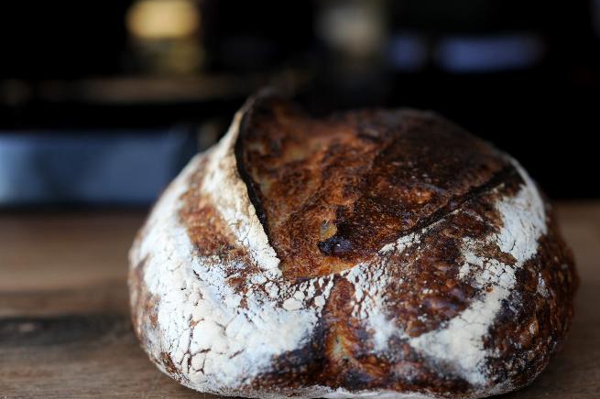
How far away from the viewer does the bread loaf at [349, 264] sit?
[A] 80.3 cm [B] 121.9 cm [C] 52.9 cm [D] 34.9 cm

[C]

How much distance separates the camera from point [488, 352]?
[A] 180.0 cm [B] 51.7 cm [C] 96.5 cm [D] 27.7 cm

[B]

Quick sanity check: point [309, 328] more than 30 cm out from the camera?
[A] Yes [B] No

[A]

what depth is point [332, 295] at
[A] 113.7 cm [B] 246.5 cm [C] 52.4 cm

[C]

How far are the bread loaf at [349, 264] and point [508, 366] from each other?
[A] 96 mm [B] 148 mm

[A]

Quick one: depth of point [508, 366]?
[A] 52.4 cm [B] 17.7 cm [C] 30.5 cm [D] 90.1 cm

[A]

